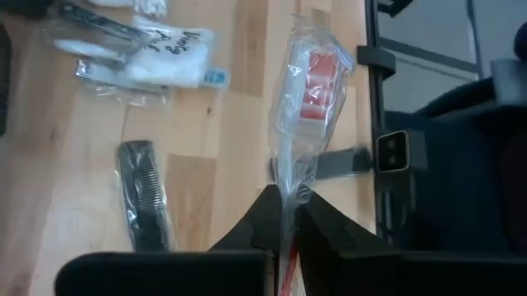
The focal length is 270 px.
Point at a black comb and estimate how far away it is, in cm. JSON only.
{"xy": [145, 193], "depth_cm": 24.2}
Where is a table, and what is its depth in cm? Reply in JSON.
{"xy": [221, 123], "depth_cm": 27.8}
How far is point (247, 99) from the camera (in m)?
0.292
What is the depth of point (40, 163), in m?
0.224
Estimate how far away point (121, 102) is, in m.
0.253
